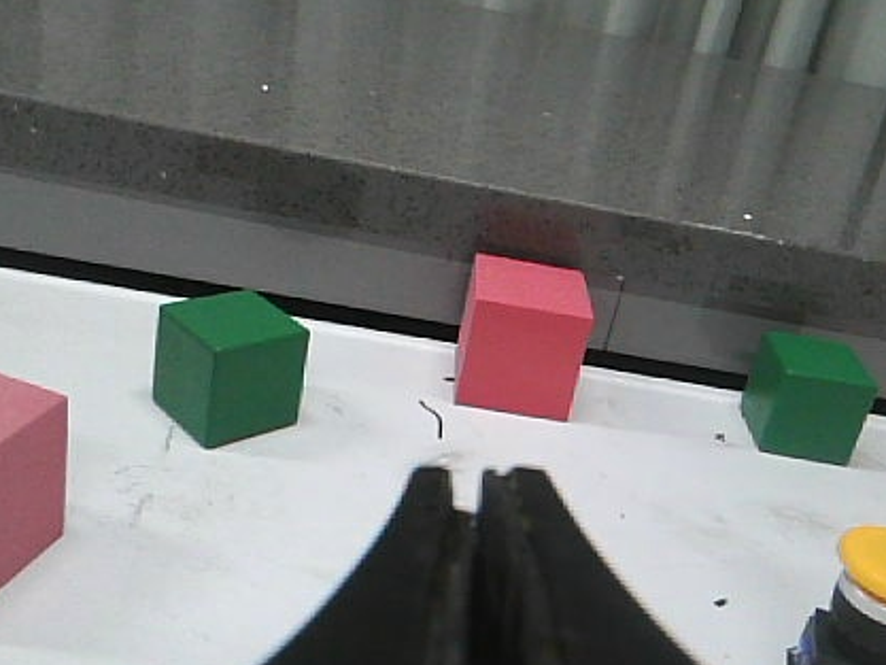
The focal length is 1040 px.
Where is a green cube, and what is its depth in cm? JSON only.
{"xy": [230, 351], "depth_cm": 43.5}
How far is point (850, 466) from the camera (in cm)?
54.9
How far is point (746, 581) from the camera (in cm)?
44.1
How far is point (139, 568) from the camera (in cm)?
37.6
